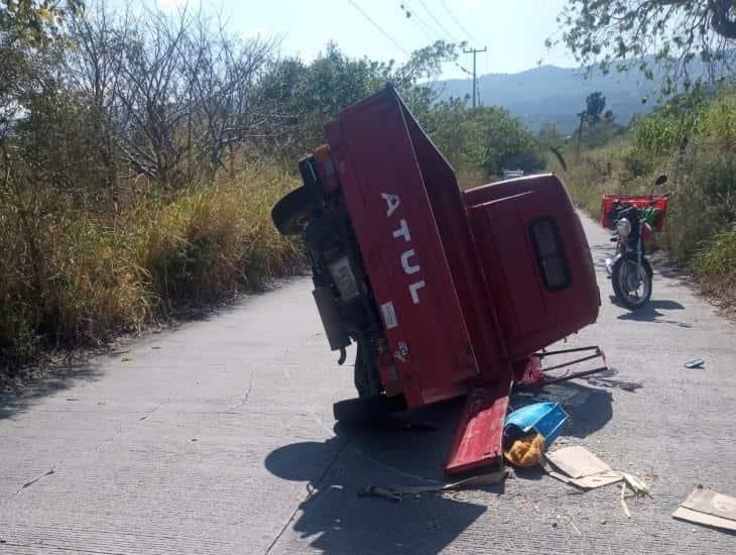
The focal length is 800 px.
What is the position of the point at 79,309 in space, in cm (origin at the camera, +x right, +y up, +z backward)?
(-310, -34, -857)

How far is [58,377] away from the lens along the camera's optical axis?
7543mm

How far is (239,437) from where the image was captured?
579 cm

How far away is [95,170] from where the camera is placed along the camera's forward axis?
1066 cm

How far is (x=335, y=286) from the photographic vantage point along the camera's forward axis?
5461 mm

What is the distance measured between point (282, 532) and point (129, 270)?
6.26 metres

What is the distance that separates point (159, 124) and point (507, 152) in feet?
169

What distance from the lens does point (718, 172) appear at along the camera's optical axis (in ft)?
49.2

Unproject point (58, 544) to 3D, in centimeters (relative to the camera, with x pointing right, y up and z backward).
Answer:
(-162, -140, -418)

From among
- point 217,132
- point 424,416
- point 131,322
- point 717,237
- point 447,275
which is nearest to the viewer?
point 447,275

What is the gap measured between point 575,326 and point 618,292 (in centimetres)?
477

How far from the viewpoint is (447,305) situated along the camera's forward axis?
4.94m

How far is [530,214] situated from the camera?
5836mm

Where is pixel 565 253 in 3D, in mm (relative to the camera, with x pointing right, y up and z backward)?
(1450, 174, -5875)

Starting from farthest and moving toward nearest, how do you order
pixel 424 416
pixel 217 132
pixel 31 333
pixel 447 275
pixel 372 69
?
pixel 372 69 → pixel 217 132 → pixel 31 333 → pixel 424 416 → pixel 447 275

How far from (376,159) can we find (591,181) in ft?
109

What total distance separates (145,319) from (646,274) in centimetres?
642

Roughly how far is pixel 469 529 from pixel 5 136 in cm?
663

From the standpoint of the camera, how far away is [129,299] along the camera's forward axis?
949 cm

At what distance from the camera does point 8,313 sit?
7.90 metres

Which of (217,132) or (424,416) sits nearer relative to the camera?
(424,416)

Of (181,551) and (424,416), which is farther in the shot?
(424,416)
